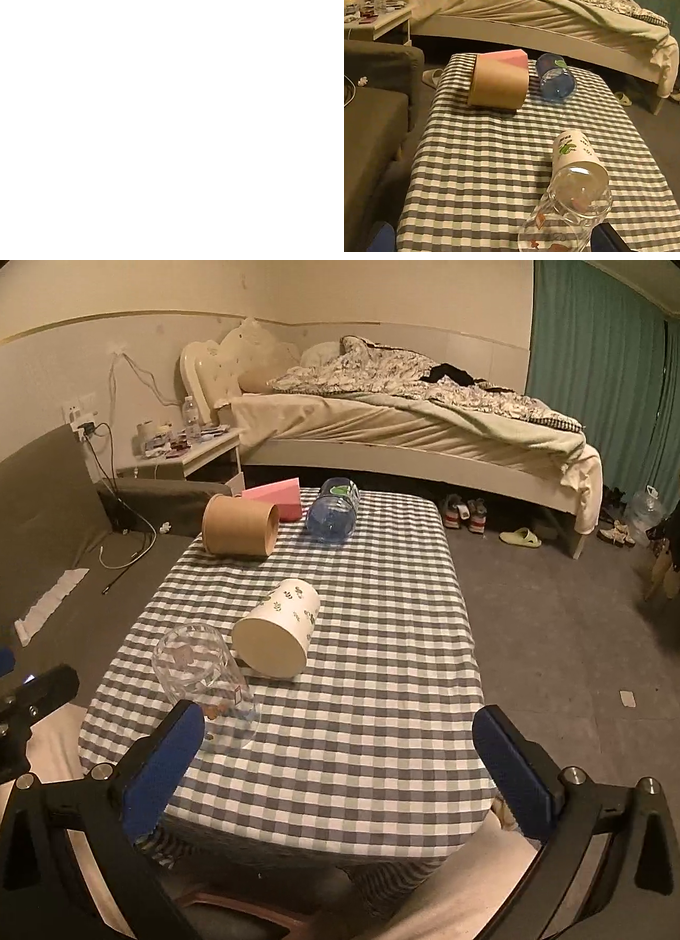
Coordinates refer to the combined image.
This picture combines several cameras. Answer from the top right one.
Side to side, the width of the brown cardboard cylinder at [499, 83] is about 3.5 inches.
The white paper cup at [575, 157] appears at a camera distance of 10.5 inches.
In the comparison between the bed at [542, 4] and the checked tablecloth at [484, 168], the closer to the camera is the checked tablecloth.
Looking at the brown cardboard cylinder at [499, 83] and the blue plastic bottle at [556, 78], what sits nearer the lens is the brown cardboard cylinder.
